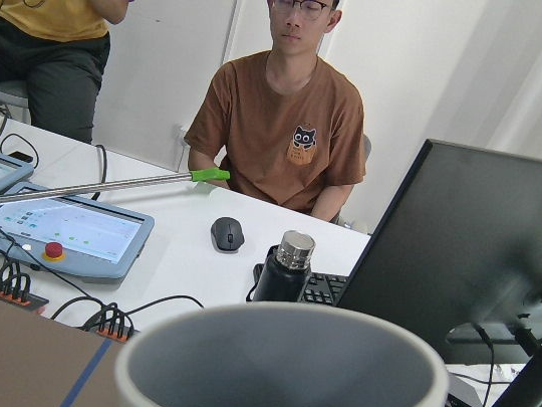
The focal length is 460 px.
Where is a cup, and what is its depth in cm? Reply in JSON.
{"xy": [264, 391], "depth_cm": 15.8}
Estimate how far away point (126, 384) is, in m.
0.110
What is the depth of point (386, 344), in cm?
13.5
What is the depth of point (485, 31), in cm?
198.8
